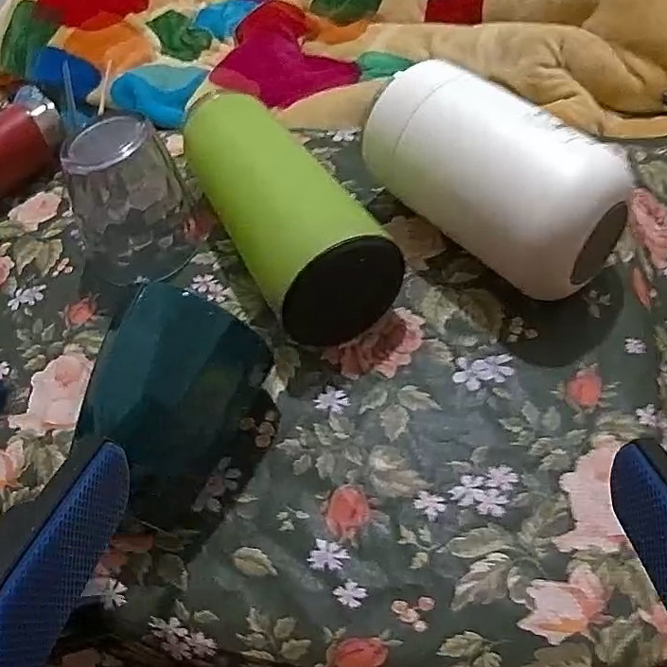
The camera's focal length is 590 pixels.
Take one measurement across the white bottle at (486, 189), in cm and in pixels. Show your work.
True size ≈ 7.8 cm
Endpoints: (458, 242), (532, 104)
Apparent size = √((532 - 458)² + (242 - 104)²) = 157 px
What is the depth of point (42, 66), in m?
0.67
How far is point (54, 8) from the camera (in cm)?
69.4
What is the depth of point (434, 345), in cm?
28.4
